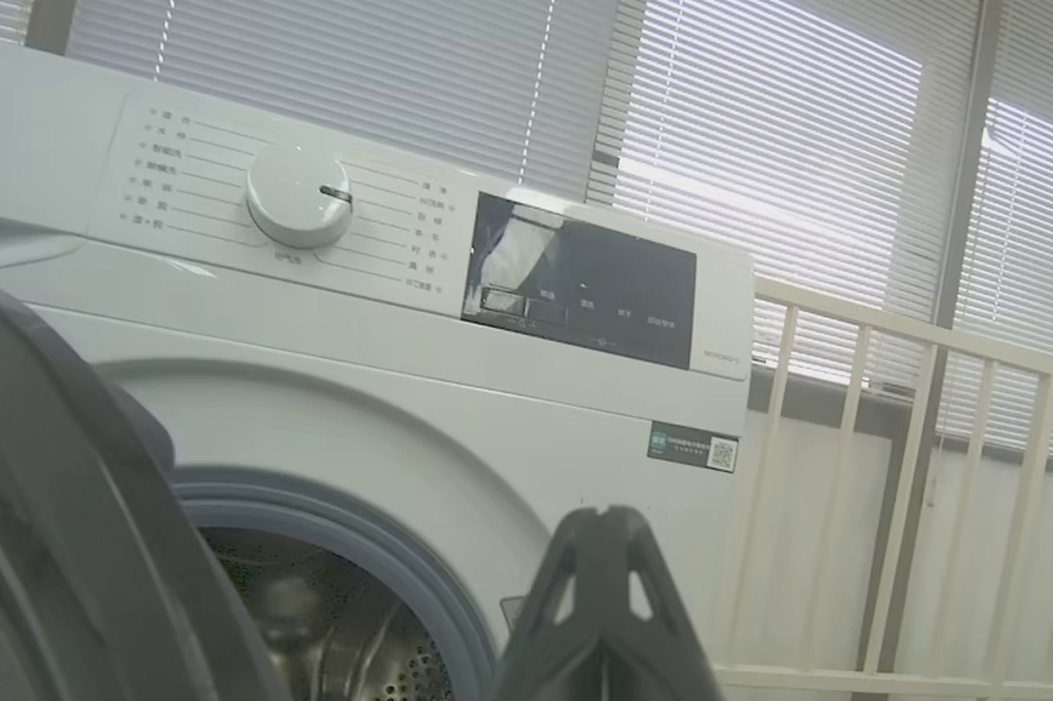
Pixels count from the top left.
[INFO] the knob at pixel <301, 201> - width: 5.6 cm
